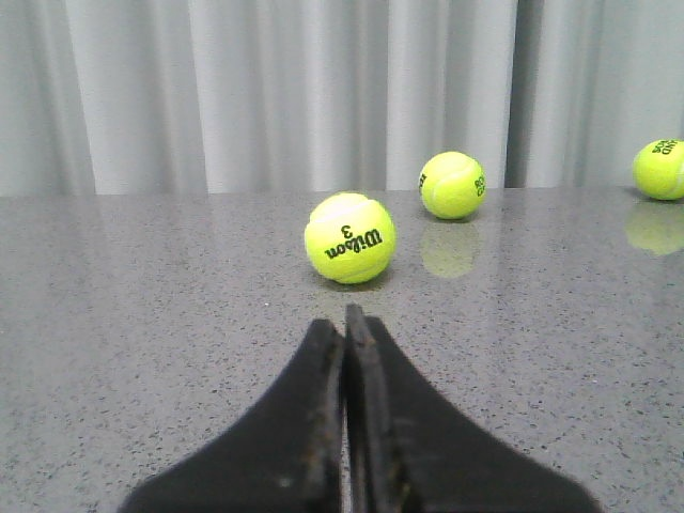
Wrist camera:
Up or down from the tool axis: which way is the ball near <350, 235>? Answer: Down.
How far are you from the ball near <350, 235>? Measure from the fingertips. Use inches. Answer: ~9.6 in.
